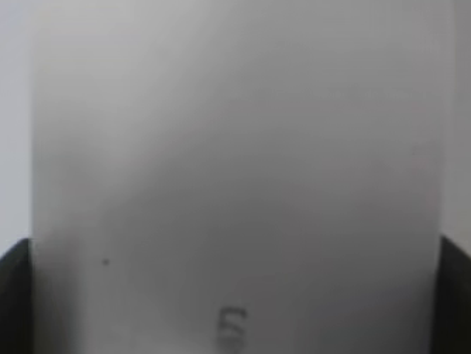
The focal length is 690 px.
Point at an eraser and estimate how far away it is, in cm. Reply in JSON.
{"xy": [239, 134], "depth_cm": 9.7}
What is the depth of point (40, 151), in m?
0.099
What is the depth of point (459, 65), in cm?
19.9
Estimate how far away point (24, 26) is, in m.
0.203
